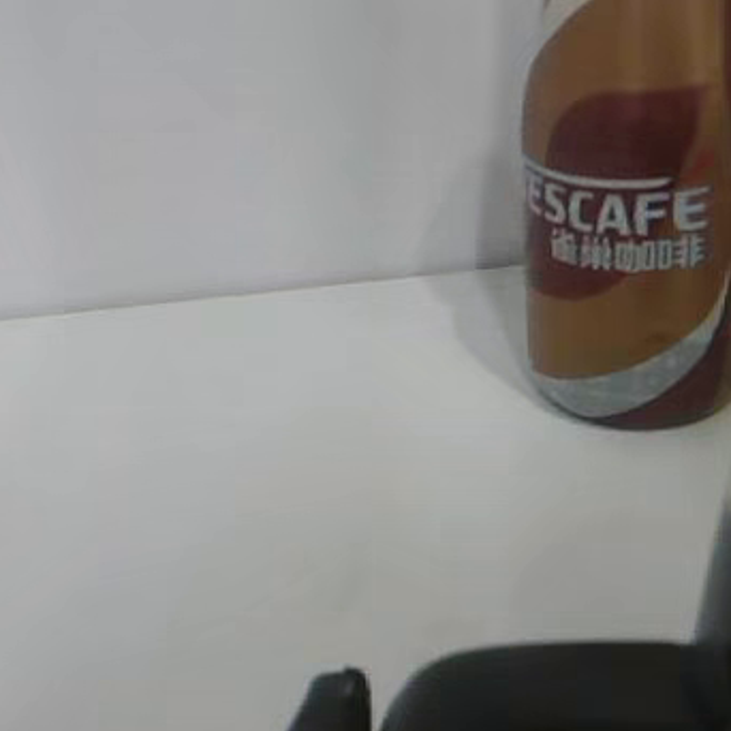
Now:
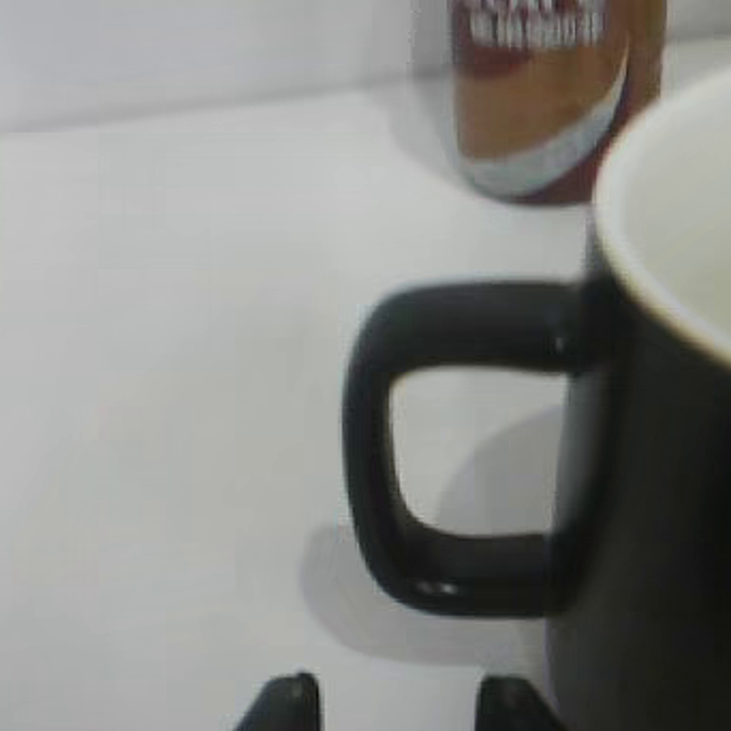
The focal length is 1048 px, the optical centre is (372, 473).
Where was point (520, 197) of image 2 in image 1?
[602, 419]
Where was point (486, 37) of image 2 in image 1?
[568, 256]
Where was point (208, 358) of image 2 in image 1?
[247, 610]
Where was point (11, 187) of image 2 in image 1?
[45, 379]
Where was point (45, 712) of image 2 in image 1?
out of view
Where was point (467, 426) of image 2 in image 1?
hidden
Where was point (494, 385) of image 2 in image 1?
hidden
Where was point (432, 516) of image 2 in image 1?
out of view
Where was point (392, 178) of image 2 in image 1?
[456, 387]
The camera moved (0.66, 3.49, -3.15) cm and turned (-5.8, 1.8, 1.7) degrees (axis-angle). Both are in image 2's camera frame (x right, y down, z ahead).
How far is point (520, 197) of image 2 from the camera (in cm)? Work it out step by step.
Same point in image 1: (602, 419)
Lens distortion: small
Without the rotation = (602, 419) rotated by (5.8, -1.8, -1.7) degrees = (567, 306)
Shift in y = 306 - 197 = 109 px
Pixels from centre = 306 - 473 = -167 px
Depth = (focal length × move down - pixels from centre × move ahead) / shift = (1048 × 3.49 - (-167) × (-3.15)) / 109 = (3657.52 - 526.05) / 109 = 3131.47 / 109 = 28.7 cm
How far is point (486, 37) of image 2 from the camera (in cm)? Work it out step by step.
Same point in image 1: (568, 256)
Lens distortion: small
Without the rotation = (568, 256) rotated by (5.8, -1.8, -1.7) degrees = (531, 139)
Shift in y = 139 - 37 = 102 px
Pixels from centre = 139 - 473 = -334 px
Depth = (focal length × move down - pixels from centre × move ahead) / shift = (1048 × 3.49 - (-334) × (-3.15)) / 102 = (3657.52 - 1052.1) / 102 = 2605.42 / 102 = 25.5 cm
